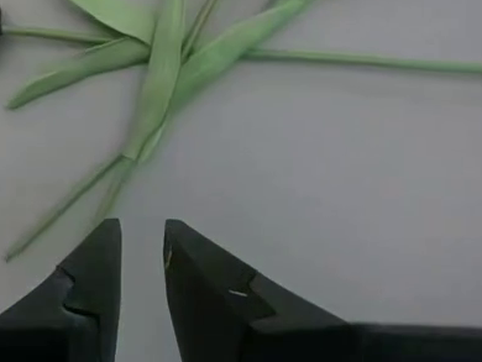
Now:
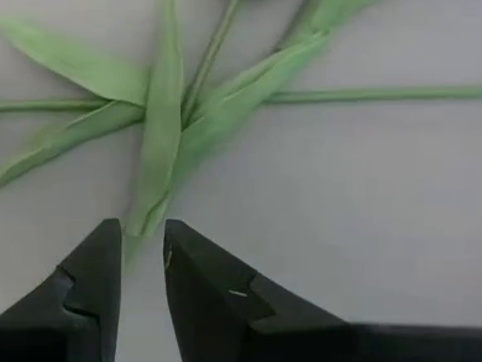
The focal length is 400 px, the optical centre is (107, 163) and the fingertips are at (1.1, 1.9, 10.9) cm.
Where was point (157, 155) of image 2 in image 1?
[158, 84]
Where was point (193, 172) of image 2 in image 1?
[187, 106]
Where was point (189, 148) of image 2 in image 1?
[185, 81]
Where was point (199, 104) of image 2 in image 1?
[195, 50]
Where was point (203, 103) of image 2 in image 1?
[198, 50]
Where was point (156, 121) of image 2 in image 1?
[159, 55]
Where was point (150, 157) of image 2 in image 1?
[151, 87]
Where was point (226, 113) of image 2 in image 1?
[219, 52]
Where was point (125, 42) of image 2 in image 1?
out of view
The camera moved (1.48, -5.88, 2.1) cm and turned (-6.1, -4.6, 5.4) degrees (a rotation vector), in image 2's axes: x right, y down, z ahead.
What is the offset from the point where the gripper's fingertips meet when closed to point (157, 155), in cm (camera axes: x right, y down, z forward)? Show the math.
Same point in image 1: (158, 84)
Lens distortion: small
Without the rotation = (158, 84) rotated by (6.1, 4.6, -5.4) degrees = (183, 31)
Shift in y = 31 − 155 = -124 px
Pixels from centre = 31 − 163 = -132 px
Depth = (focal length × move down − pixels from centre × move ahead) / shift = (400 × (-5.88) − (-132) × 2.1) / (-124) = (-2352 − (-277.2)) / (-124) = -2074.8 / (-124) = 16.7 cm
Right of the camera = (x − centre x) × depth / focal length = (157 − 107) × 16.7 / 400 = 2.1 cm
Down from the camera = (y − centre y) × depth / focal length = (155 − 163) × 16.7 / 400 = -0.3 cm
From the fingertips = (right, down, depth) − fingertips = (2.1, -0.3, 16.7) − (1.1, 1.9, 10.9) = (1.0, -2.2, 5.8) cm
If I closed now, would that point be between the fingertips? no
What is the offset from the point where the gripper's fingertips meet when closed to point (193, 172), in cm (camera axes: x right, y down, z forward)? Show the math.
Same point in image 1: (187, 106)
Lens distortion: small
Without the rotation = (187, 106) rotated by (6.1, 4.6, -5.4) degrees = (215, 51)
Shift in y = 51 − 172 = -121 px
Pixels from centre = 51 − 163 = -112 px
Depth = (focal length × move down − pixels from centre × move ahead) / shift = (400 × (-5.88) − (-112) × 2.1) / (-121) = (-2352 − (-235.2)) / (-121) = -2116.8 / (-121) = 17.5 cm
Right of the camera = (x − centre x) × depth / focal length = (193 − 107) × 17.5 / 400 = 3.8 cm
Down from the camera = (y − centre y) × depth / focal length = (172 − 163) × 17.5 / 400 = 0.4 cm
From the fingertips = (right, down, depth) − fingertips = (3.8, 0.4, 17.5) − (1.1, 1.9, 10.9) = (2.7, -1.5, 6.6) cm
If I closed now, would that point be between the fingertips? no
